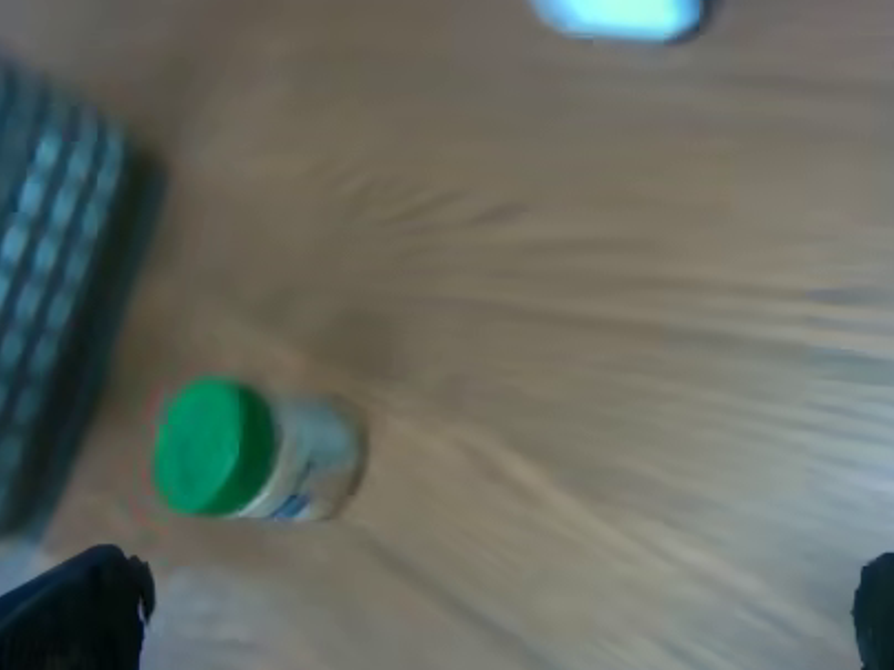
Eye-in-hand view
**Question:** Camera stays still; the green cap at (215,449) moves. Right or left to be horizontally centred?
A: left
B: right
**Answer:** B

**Question:** Is moving the gripper left a move away from the green-lidded jar?
A: Yes
B: No
**Answer:** B

**Question:** Moving 13 centimeters along the pointing direction, do the gripper's fingertips overshoot the green-lidded jar?
A: Yes
B: No
**Answer:** B

